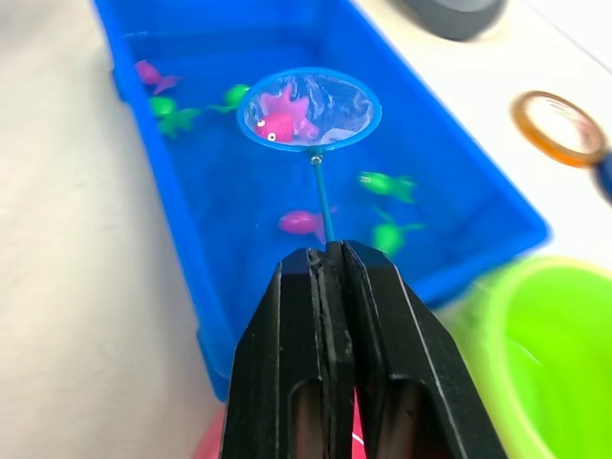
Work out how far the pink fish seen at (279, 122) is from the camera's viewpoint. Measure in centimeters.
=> 20.1 cm, roughly.
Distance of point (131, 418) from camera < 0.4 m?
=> yes
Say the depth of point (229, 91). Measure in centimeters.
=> That's 27.4 cm.
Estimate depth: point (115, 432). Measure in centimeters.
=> It's 16.6 cm away.
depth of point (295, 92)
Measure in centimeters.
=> Around 21.2 cm.
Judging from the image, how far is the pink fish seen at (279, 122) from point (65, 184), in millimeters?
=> Close to 136 mm.
